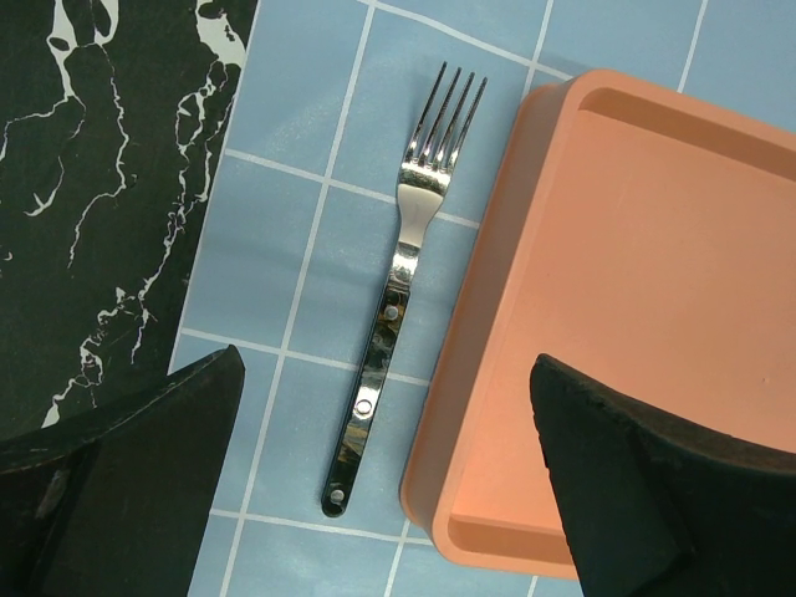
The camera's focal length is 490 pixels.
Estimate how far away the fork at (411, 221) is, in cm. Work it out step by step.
Physical span ≈ 21.2 cm
Edge pixels: (322, 493), (461, 71)
Span in pixels = √((461 - 322)² + (493 - 71)²) = 444 px
Depth = focal length × physical span / span in pixels = 490 × 21.2 / 444 = 23.4 cm
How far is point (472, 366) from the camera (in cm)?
21.3
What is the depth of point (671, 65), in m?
0.25
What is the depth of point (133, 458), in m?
0.09
